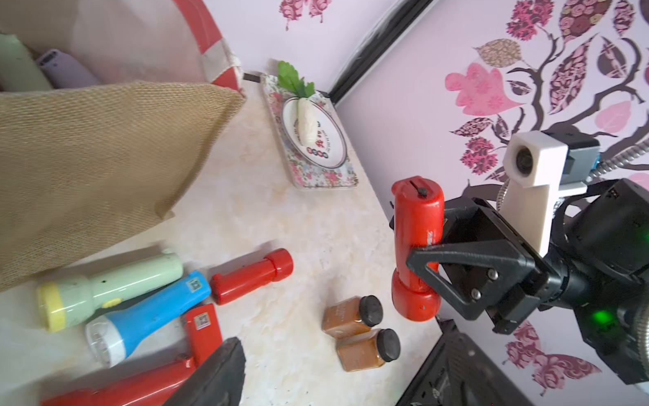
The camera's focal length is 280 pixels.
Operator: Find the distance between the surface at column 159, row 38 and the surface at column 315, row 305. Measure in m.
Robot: 0.427 m
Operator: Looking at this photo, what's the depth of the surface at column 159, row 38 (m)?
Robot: 0.330 m
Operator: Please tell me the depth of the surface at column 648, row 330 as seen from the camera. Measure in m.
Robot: 0.209 m
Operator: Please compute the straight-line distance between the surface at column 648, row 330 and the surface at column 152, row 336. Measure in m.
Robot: 0.485 m
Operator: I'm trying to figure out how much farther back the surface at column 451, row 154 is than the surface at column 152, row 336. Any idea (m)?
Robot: 0.376 m
